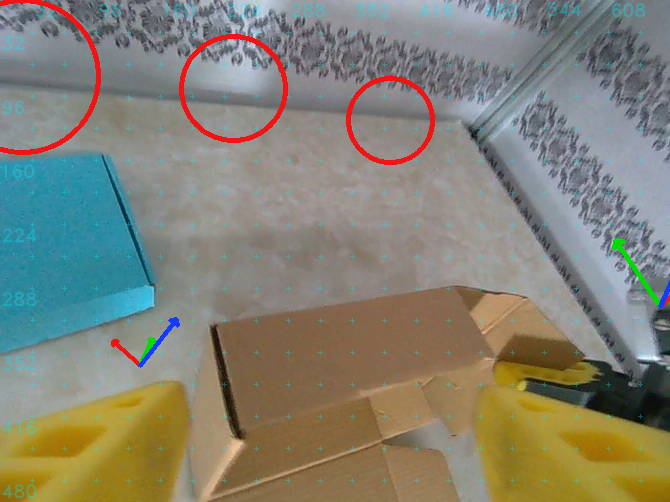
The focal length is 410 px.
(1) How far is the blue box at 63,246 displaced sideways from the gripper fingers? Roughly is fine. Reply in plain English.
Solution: Maybe 190 millimeters left.
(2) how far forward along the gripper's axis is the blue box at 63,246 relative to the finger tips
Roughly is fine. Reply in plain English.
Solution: I'd say 192 millimeters.
